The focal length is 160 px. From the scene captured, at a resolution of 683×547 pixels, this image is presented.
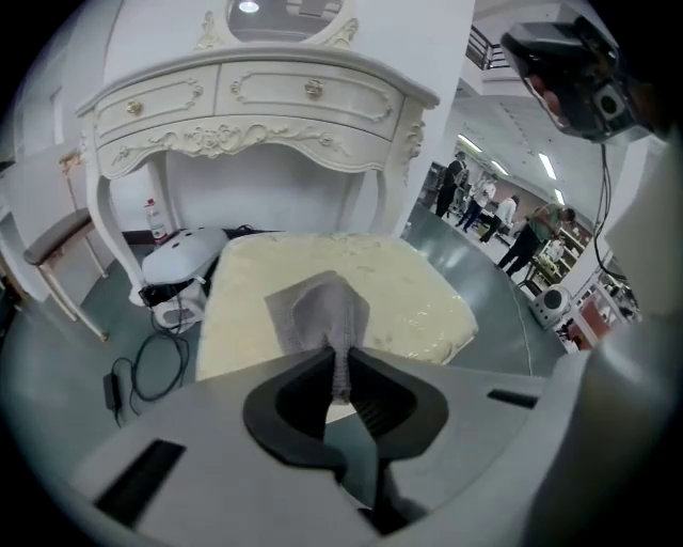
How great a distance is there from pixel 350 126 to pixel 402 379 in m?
0.400

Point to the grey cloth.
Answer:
(316, 312)

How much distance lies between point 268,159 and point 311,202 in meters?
0.280

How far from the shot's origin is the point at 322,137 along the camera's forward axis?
0.268 meters

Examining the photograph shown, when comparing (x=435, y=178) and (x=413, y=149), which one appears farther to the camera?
(x=435, y=178)

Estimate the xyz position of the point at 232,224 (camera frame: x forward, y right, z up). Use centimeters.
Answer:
(73.4, -56.2, 24.4)

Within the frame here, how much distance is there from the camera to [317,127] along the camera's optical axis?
25.6 cm

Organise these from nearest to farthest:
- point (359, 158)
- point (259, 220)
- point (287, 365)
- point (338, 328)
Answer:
point (287, 365)
point (338, 328)
point (359, 158)
point (259, 220)

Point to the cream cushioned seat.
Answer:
[416, 299]

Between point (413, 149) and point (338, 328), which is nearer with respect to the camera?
point (338, 328)

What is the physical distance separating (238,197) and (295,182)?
0.929 ft

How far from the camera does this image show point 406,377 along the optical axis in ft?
0.210

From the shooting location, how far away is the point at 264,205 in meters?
0.715

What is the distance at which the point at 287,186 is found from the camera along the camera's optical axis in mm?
682

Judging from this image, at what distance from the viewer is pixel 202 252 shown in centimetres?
42.9

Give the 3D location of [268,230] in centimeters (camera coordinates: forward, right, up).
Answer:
(80.6, -38.1, 22.1)

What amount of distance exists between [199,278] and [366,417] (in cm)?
55.4

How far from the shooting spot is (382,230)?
45.5 centimetres

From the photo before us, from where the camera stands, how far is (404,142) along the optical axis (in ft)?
1.025
